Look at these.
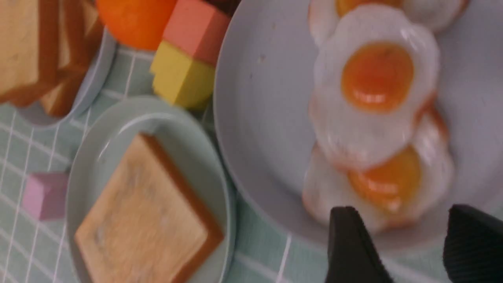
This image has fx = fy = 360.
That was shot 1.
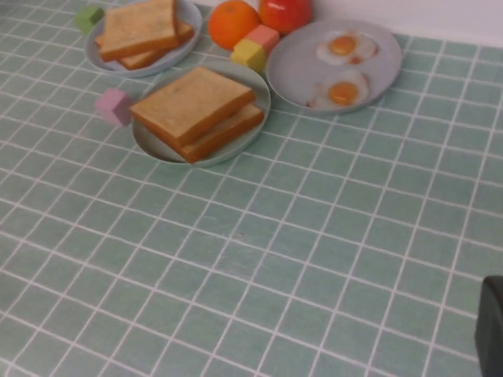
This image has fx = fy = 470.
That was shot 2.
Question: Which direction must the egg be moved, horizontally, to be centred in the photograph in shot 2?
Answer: left

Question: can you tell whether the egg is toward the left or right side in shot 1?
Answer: right

